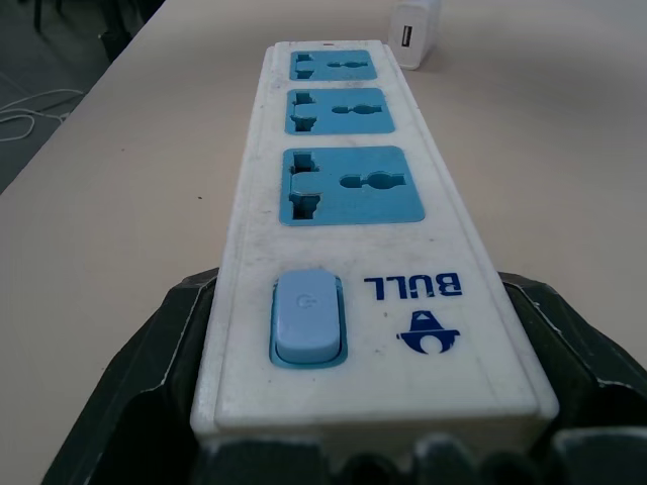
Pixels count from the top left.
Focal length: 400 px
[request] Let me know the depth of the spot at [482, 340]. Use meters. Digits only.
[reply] 0.064
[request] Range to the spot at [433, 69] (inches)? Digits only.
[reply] 9.8
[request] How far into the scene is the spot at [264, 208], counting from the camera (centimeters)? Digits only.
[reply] 8.9
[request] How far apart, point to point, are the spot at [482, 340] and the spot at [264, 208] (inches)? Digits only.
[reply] 2.0
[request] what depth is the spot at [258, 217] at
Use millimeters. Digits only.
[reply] 87
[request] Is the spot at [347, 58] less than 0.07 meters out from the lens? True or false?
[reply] false
